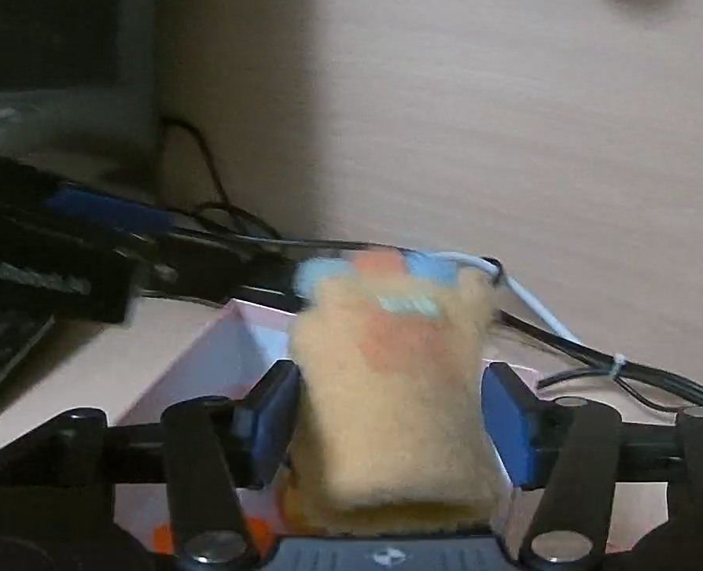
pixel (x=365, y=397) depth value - 0.127 meters
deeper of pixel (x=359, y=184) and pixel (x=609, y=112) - pixel (x=359, y=184)
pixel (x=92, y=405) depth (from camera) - 0.379 meters
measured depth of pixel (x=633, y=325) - 0.370 meters
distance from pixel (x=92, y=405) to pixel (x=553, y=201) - 0.343 meters
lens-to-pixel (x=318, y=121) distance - 0.434 meters
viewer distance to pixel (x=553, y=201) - 0.365 meters
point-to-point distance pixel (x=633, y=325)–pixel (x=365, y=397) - 0.308 meters
